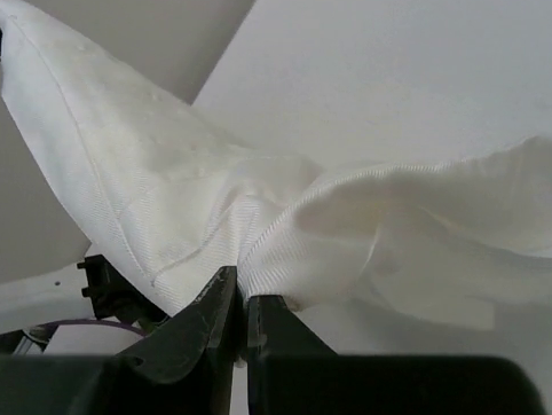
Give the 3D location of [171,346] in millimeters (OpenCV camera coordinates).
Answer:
(-19, 25, 80)

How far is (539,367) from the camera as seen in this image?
14.77 inches

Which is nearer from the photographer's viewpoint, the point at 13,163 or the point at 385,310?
the point at 385,310

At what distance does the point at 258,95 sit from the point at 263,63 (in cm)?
5.7

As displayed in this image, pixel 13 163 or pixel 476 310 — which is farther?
pixel 13 163

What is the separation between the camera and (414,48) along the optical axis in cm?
55.4

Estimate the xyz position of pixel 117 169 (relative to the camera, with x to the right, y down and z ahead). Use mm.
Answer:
(-70, -17, 196)

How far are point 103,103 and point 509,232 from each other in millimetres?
373

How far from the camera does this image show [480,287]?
42.2 cm

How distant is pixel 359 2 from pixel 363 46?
0.250 ft

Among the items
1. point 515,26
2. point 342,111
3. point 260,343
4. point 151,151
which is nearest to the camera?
point 260,343

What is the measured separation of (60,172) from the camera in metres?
0.214

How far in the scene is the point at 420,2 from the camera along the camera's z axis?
0.570 meters

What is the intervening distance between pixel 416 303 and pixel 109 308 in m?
0.384

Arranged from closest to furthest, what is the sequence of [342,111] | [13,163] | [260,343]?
[260,343]
[342,111]
[13,163]

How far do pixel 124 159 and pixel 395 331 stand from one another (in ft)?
1.151

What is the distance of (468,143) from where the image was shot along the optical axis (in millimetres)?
473

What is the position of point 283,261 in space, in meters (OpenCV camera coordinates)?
(0.002, 0.016, 0.131)

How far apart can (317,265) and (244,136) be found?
0.585 metres

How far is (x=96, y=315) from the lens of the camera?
56.8cm

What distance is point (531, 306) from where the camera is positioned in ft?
1.301

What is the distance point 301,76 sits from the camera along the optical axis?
664 mm

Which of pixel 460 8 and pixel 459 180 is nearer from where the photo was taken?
pixel 459 180
